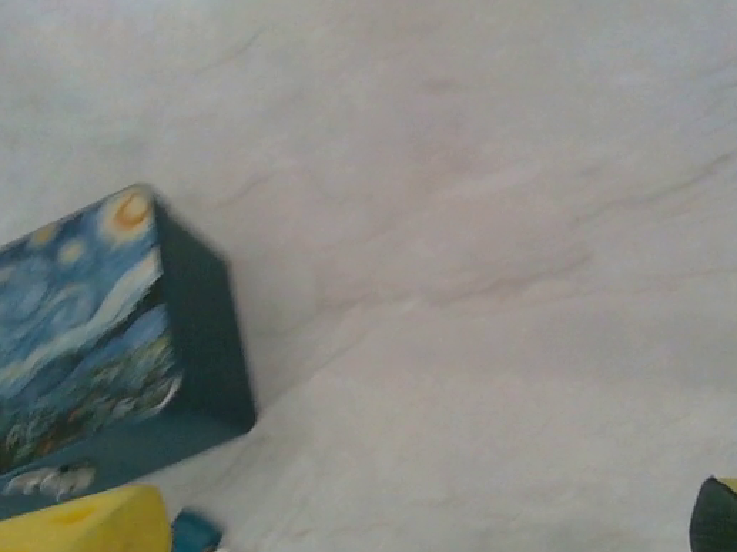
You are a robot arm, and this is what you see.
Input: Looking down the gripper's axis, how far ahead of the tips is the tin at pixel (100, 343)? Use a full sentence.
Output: Measured along the approach axis, the fingertips are short of the tin at pixel (100, 343) by 157 mm.
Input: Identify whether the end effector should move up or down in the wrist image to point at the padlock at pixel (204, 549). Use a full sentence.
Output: The gripper, to aim squarely at the padlock at pixel (204, 549), must move in the image down.
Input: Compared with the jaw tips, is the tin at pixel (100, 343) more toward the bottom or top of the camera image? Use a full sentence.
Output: The tin at pixel (100, 343) is closer to the top edge than the jaw tips.
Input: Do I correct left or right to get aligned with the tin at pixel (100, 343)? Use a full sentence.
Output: The tin at pixel (100, 343) is positioned to the gripper's left.
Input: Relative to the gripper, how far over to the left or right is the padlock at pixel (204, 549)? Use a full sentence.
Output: The side-to-side move that centers the gripper on the padlock at pixel (204, 549) is 113 mm left.
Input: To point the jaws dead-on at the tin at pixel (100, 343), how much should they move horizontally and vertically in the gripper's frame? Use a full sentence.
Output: To line the gripper up with the tin at pixel (100, 343) in its own frame, it should move 152 mm left and 60 mm down.
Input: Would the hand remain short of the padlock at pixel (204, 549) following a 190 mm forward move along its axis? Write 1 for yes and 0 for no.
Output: 0
